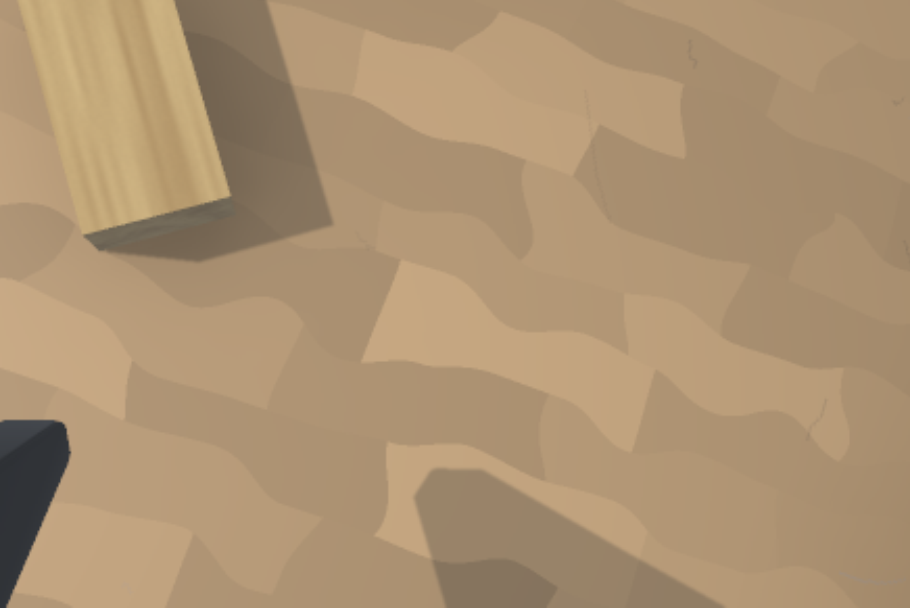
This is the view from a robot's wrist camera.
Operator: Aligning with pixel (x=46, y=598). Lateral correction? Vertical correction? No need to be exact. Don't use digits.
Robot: left: sixty-nine millimetres, down: forty-two millimetres
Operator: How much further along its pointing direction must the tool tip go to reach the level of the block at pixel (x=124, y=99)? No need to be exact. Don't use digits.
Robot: fifty-three millimetres
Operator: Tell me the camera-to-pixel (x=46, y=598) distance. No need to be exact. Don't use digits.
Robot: one hundred sixty millimetres
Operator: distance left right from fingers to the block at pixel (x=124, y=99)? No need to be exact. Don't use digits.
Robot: left: fifty-eight millimetres
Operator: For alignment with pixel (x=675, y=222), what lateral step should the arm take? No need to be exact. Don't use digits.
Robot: right: twenty-three millimetres
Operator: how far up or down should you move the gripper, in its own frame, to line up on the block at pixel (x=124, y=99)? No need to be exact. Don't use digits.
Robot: up: twenty-three millimetres
